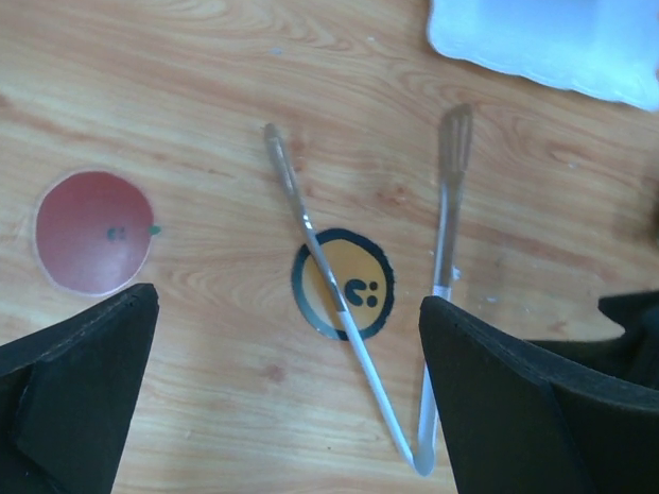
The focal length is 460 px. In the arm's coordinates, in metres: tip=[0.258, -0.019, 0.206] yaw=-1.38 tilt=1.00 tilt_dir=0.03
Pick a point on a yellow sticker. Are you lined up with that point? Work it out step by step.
Yellow sticker: pixel (343, 283)
Where the gripper would land, going straight down: (224, 293)
Offset right in the picture ≈ 0.093 m
Offset up in the picture ≈ 0.009 m
Picture right, in the arm's axes = (cos(yaw), sin(yaw)) = (cos(-1.38), sin(-1.38)) = (0.190, -0.982)
Picture up, in the arm's axes = (-sin(yaw), cos(yaw)) = (0.982, 0.190)
Move = offset right * picture right + offset up * picture up = 0.093 * (0.190, -0.982) + 0.009 * (0.982, 0.190) = (0.027, -0.090) m
Target = tip + move = (0.258, -0.019) + (0.027, -0.090) = (0.285, -0.109) m
Distance to move = sqrt(0.027^2 + (-0.090)^2) = 0.094 m
Lined up (within 0.02 m)? 0.094 >= 0.02, so no
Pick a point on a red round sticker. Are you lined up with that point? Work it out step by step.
Red round sticker: pixel (93, 232)
Where the gripper would land, going straight down: (224, 293)
Offset right in the picture ≈ -0.093 m
Offset up in the picture ≈ 0.041 m
Picture right, in the arm's axes = (cos(yaw), sin(yaw)) = (cos(-1.38), sin(-1.38)) = (0.190, -0.982)
Picture up, in the arm's axes = (-sin(yaw), cos(yaw)) = (0.982, 0.190)
Move = offset right * picture right + offset up * picture up = -0.093 * (0.190, -0.982) + 0.041 * (0.982, 0.190) = (0.023, 0.099) m
Target = tip + move = (0.258, -0.019) + (0.023, 0.099) = (0.281, 0.080) m
Distance to move = sqrt(0.023^2 + 0.099^2) = 0.102 m
Lined up (within 0.02 m)? 0.102 >= 0.02, so no
